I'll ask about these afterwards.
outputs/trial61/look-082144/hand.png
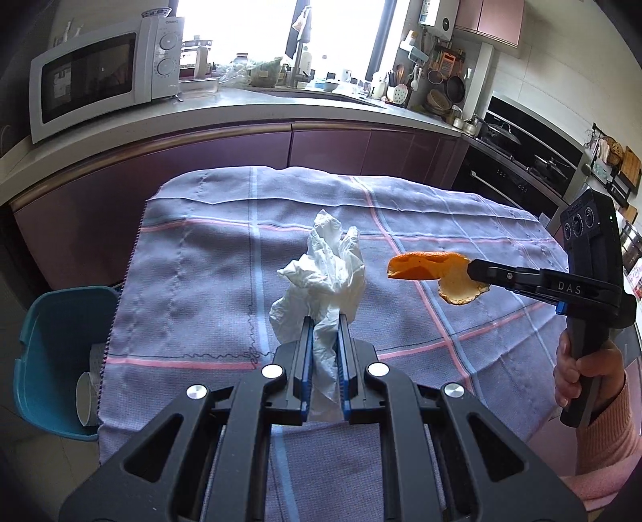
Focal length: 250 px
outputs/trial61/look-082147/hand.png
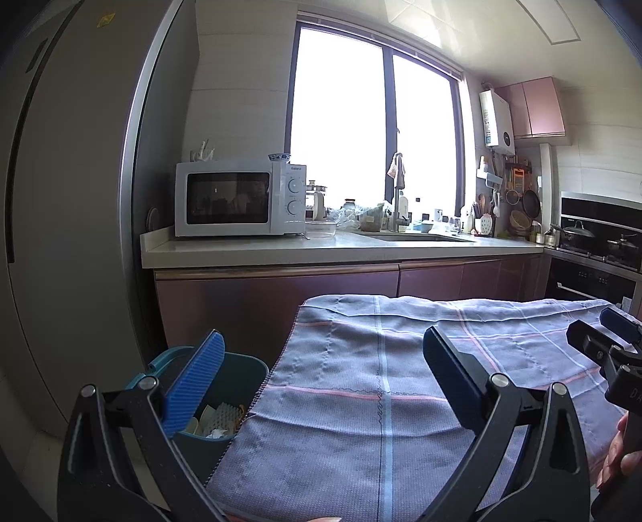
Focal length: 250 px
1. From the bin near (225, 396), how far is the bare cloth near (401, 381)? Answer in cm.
~31.6 centimetres.
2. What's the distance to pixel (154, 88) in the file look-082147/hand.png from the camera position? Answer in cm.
~43.4 centimetres.
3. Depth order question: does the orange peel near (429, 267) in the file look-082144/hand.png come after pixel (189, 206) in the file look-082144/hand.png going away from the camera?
No.
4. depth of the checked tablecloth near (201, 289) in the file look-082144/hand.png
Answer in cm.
~18.7 centimetres.
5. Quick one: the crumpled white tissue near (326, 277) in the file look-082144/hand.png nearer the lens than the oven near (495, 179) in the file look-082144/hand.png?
Yes.
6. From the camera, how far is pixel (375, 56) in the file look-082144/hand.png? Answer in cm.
~129.5 centimetres.
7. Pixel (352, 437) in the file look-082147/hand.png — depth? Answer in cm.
~17.1 centimetres.
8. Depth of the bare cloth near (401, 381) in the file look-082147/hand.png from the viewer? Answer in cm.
~24.9 centimetres.
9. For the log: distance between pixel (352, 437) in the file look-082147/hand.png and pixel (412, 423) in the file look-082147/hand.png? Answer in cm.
~6.0 centimetres.
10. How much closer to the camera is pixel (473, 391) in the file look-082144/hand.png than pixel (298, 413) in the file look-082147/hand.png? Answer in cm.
3.6 centimetres.
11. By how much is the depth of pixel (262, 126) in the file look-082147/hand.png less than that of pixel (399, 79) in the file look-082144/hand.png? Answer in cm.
27.2 centimetres.
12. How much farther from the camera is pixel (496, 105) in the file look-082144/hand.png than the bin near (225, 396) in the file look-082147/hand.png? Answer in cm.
94.0 centimetres.
